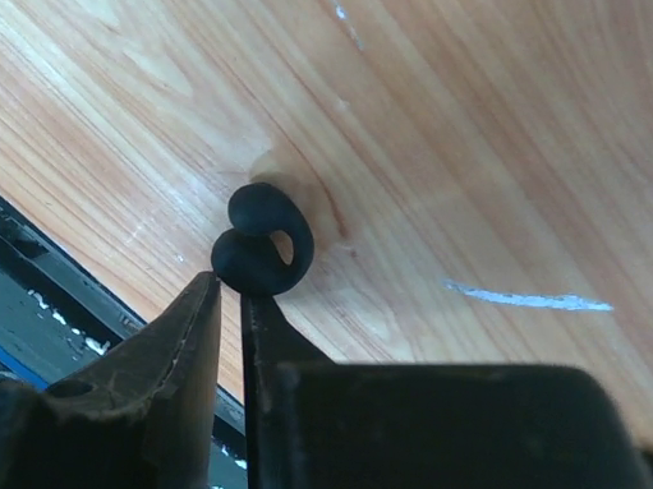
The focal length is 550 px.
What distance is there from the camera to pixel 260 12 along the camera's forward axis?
0.314 ft

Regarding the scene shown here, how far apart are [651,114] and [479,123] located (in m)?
0.025

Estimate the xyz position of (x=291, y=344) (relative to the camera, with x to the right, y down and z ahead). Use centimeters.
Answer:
(-0.6, 1.7, 9.4)

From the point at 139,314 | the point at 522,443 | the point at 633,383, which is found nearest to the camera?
the point at 522,443

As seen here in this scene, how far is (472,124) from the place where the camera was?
0.101m

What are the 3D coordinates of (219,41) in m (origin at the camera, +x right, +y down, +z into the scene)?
(-0.021, -0.039, 0.102)

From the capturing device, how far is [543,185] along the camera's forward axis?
0.349 ft

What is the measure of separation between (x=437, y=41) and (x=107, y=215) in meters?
0.098

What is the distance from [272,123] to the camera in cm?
11.2

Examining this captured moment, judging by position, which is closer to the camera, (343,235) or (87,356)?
(343,235)

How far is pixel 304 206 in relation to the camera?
12.5cm

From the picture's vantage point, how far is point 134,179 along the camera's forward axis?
0.436 ft

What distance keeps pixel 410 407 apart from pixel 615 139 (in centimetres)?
8.1

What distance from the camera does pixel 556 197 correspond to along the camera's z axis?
0.107 metres

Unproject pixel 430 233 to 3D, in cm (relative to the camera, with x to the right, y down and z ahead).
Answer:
(2.1, -0.3, 12.1)

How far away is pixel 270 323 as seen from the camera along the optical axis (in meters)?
0.106

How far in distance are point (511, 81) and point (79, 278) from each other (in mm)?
160

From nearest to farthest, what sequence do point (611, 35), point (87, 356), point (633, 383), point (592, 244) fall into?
point (611, 35) < point (592, 244) < point (633, 383) < point (87, 356)

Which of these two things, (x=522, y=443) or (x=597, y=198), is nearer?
(x=522, y=443)

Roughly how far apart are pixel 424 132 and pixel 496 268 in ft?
0.120

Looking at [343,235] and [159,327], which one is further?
[343,235]

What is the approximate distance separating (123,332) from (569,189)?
0.531ft

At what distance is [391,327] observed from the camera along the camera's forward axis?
0.145m
